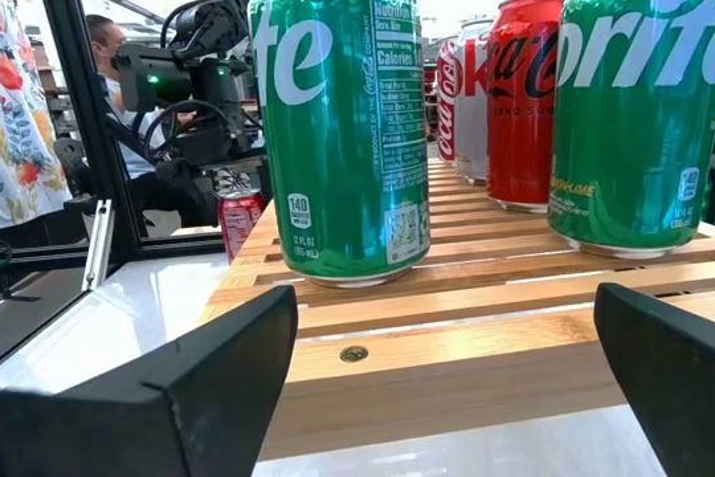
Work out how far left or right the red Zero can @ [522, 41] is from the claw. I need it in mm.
53 to the right

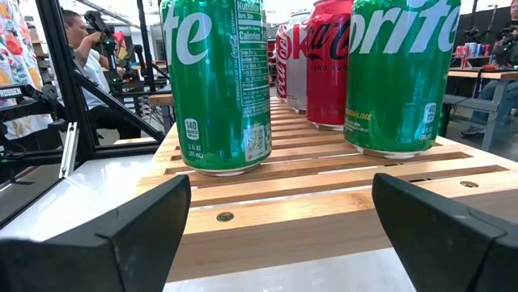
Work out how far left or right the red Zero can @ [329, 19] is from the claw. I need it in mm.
54 to the right

